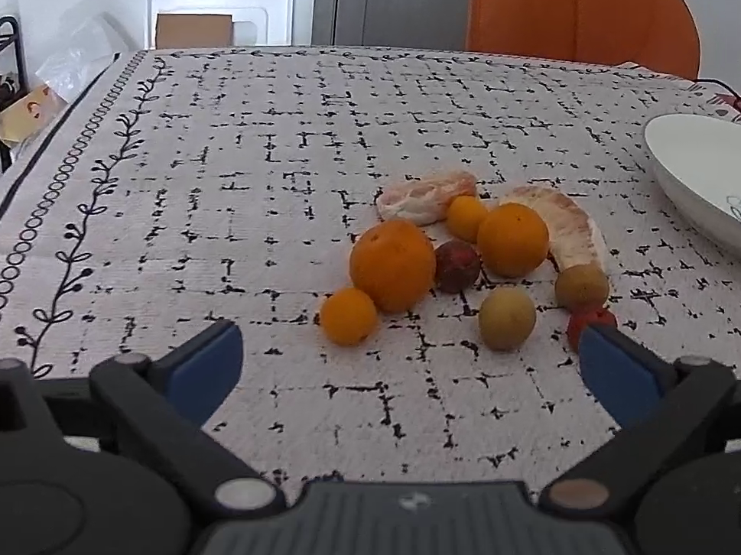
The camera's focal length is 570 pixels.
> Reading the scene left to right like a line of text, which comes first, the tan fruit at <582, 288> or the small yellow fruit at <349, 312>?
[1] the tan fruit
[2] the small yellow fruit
[2]
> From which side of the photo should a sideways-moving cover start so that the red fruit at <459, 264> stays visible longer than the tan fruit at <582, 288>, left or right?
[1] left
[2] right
[2]
